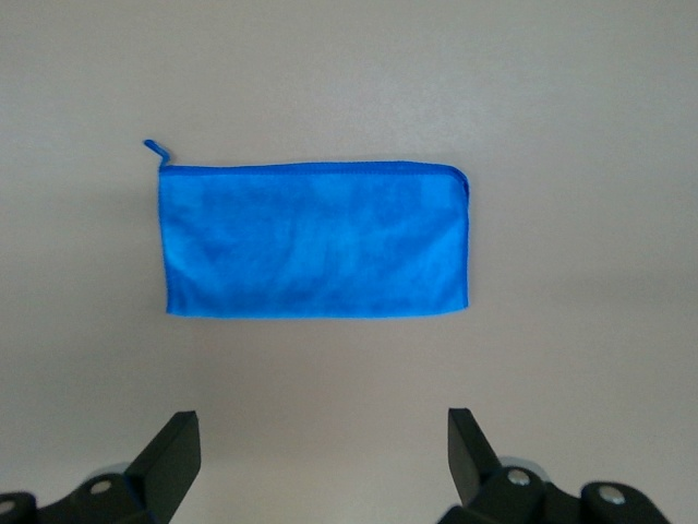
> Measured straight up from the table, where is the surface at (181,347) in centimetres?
approx. 0.0 cm
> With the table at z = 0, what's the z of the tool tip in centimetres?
approx. 25.9 cm
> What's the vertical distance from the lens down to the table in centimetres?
approx. 40.3 cm
